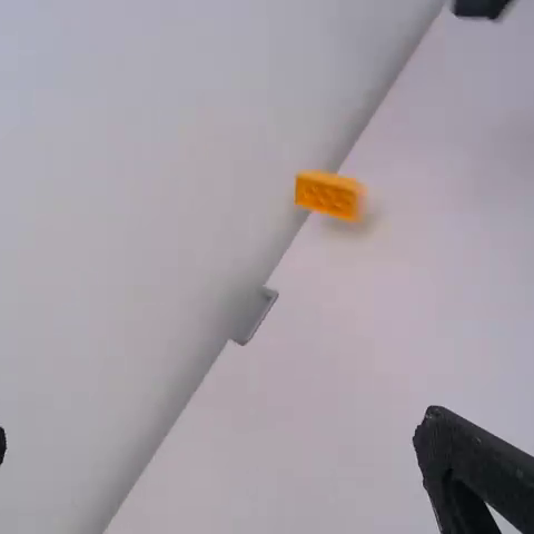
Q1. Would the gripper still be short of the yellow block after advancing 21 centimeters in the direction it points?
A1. yes

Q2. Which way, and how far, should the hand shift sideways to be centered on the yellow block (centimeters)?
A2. right by 12.7 centimeters

